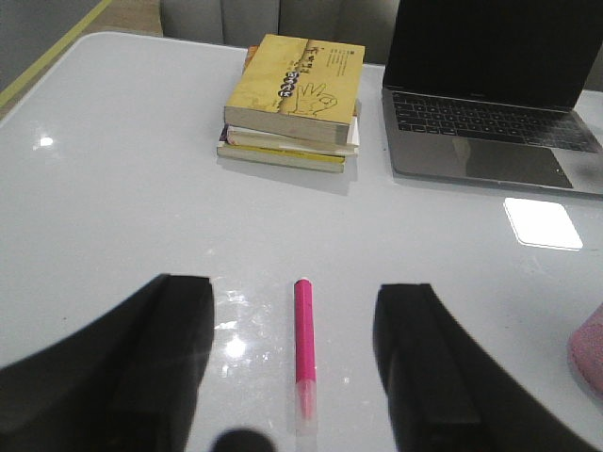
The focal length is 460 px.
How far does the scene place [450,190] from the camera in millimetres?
552

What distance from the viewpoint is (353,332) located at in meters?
0.394

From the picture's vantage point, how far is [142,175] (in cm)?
51.2

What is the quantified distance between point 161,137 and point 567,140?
54.5 centimetres

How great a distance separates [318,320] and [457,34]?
478 mm

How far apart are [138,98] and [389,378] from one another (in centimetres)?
60.6

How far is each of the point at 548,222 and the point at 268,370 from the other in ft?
1.195

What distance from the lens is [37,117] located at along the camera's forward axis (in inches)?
22.36

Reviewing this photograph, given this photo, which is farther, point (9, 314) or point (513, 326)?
point (513, 326)

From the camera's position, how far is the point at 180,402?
0.082m

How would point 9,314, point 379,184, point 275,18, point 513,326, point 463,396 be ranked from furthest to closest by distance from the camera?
point 275,18 > point 379,184 > point 513,326 > point 9,314 > point 463,396

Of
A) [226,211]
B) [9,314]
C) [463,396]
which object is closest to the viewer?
[463,396]

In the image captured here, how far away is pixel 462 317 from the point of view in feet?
1.376

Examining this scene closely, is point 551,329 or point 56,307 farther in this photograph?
point 551,329

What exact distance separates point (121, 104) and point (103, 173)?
0.144m

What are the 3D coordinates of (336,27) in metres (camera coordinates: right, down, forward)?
(0.074, -0.380, 0.993)

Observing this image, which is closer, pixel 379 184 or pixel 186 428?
pixel 186 428

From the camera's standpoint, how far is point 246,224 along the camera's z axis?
1.557ft

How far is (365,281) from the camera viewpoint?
0.437 m

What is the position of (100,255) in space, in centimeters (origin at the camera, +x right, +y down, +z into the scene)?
(-18.5, 4.6, 42.6)

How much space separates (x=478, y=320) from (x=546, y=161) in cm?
29.1

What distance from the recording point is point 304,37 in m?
1.019

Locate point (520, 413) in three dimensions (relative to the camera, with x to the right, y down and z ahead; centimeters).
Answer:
(3.4, 3.2, 7.2)
